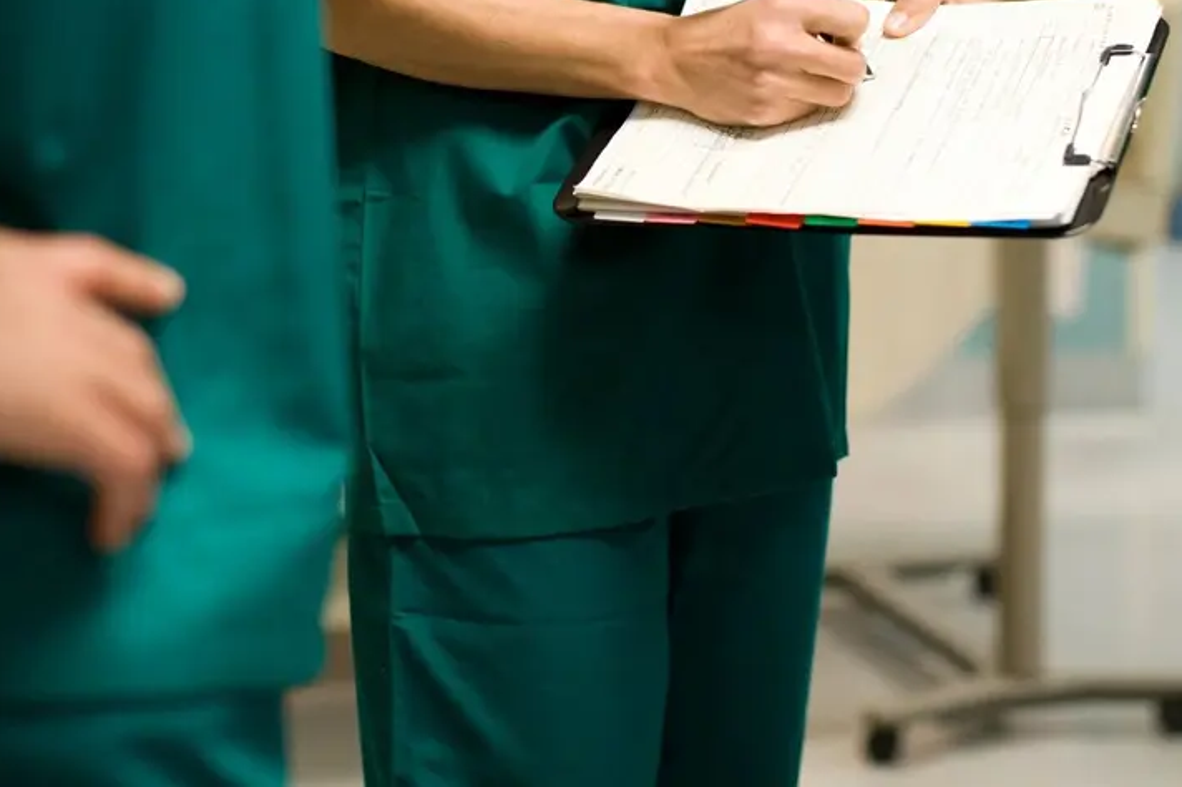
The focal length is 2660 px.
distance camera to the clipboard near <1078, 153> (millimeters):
1254
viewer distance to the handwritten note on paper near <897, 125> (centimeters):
132.7
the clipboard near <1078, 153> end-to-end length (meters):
0.276
